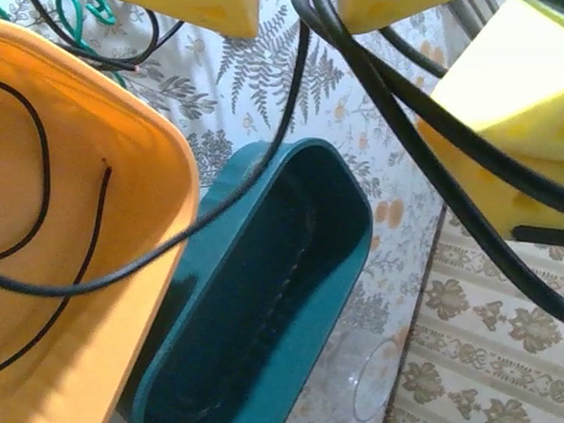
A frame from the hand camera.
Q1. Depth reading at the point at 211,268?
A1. 0.299 m.

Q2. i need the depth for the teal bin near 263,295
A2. 0.440 m.

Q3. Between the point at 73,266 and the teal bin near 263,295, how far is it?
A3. 0.185 m.

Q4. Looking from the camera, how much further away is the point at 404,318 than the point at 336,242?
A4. 0.255 m.

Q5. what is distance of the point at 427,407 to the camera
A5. 0.774 m.

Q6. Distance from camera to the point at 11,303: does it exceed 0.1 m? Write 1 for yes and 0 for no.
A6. 1

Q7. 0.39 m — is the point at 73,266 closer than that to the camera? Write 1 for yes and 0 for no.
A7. 1

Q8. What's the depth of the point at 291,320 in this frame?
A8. 0.437 m.

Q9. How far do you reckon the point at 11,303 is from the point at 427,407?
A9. 0.683 m.

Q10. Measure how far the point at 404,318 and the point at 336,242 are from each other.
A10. 0.313 m.

